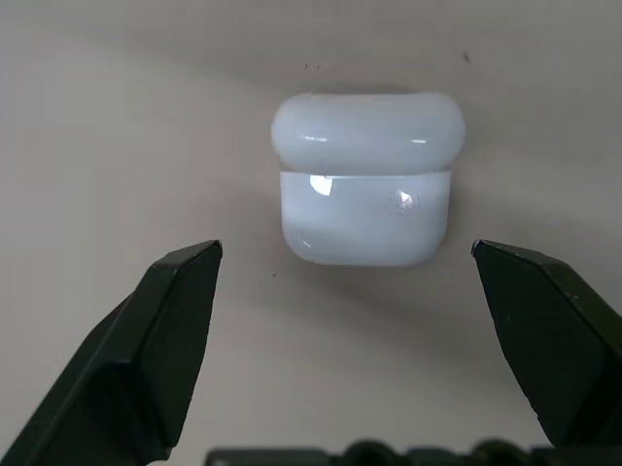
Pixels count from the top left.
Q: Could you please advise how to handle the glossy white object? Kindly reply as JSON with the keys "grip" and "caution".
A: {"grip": "Close the fingers gently and evenly on its opposite sides", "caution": "Its surface looks smooth and shiny, so it may slip; avoid squeezing hard"}
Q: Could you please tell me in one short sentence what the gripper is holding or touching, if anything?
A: The gripper is open and isn't holding anything.
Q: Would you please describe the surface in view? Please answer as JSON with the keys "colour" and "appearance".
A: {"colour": "light grey", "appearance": "plain and flat, with a few small dark specks"}
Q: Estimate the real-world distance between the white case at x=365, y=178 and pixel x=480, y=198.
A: 38 millimeters or so.
